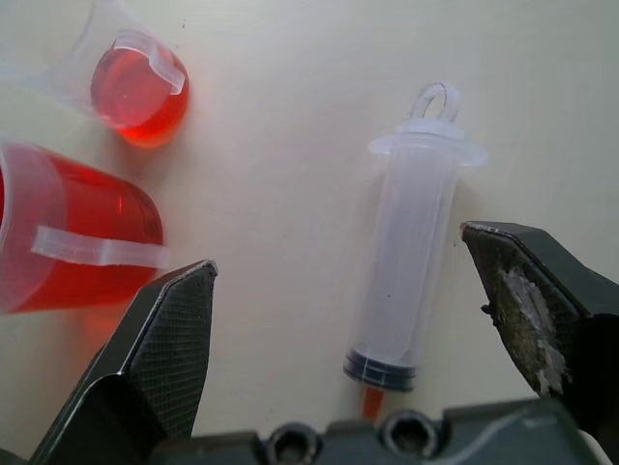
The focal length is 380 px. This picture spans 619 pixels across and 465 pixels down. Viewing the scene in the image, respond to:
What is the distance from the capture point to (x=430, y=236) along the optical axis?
0.162 m

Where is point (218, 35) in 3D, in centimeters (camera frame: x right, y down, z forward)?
(-5.5, -12.4, 23.9)

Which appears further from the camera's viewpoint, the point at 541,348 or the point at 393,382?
the point at 393,382

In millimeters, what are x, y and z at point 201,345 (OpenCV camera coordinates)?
(-23, 25, 85)

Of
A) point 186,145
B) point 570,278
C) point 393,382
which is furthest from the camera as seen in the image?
point 186,145

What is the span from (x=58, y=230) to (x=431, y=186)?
15.7 centimetres

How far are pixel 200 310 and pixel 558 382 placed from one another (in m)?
0.072

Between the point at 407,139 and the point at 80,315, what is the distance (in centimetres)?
21.5

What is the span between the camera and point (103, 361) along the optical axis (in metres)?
0.061

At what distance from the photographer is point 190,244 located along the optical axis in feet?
0.729

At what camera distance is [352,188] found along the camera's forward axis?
0.202 metres

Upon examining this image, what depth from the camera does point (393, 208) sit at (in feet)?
0.541

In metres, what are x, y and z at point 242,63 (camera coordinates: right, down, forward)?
(-0.038, -0.103, 0.233)

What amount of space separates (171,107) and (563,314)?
23.1 cm

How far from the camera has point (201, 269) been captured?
0.095m

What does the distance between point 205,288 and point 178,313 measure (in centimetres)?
1.8

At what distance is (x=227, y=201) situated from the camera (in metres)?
0.221

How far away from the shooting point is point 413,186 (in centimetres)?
16.1

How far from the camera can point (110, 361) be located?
0.199ft

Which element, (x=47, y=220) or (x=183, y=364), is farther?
(x=47, y=220)

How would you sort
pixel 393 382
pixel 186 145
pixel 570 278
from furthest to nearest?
pixel 186 145, pixel 393 382, pixel 570 278

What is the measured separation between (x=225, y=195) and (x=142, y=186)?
0.183 ft

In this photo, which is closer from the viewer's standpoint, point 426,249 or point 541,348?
point 541,348
